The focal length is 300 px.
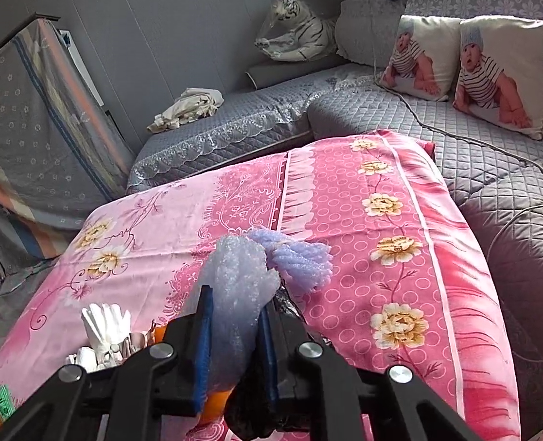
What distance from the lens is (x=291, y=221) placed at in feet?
1.277

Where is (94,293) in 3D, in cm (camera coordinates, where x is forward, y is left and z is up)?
(39.8, 27.4, -11.6)

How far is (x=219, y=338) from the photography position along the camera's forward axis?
9.9 centimetres

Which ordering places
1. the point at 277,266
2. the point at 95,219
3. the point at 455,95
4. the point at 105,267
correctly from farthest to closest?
the point at 455,95 > the point at 95,219 > the point at 105,267 > the point at 277,266

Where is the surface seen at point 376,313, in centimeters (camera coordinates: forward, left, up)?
(24.1, -9.3, -8.1)

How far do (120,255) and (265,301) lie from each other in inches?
17.39

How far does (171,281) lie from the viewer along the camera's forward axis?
0.369 metres

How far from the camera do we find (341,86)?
1.337 metres

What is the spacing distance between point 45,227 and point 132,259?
2.030 meters

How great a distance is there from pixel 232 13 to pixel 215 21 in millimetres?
141

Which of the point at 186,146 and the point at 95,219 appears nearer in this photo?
the point at 95,219

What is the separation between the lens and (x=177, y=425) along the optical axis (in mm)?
126

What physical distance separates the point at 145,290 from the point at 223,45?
6.992ft

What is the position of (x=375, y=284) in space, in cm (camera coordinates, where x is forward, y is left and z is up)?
(26.7, -9.9, -6.0)

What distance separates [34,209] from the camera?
67.90 inches

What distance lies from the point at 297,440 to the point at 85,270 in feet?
1.525

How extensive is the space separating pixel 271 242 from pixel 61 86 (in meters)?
1.893

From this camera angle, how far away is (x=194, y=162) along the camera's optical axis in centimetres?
138.5

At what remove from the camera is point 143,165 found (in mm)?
1371

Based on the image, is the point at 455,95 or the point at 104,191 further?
the point at 104,191

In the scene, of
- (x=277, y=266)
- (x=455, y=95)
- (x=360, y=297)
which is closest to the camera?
(x=360, y=297)

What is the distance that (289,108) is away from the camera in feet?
4.490

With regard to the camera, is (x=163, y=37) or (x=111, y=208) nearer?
(x=111, y=208)
